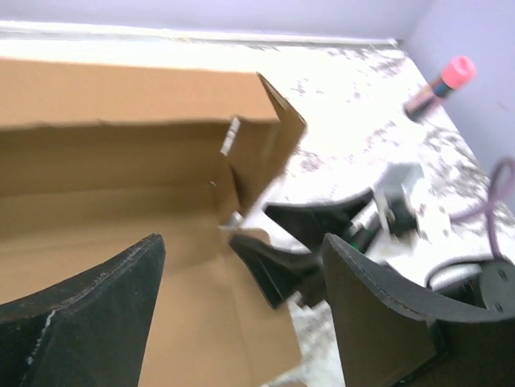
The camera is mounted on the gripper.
jaw tip to the cardboard at 72,163 distance - 26 cm.
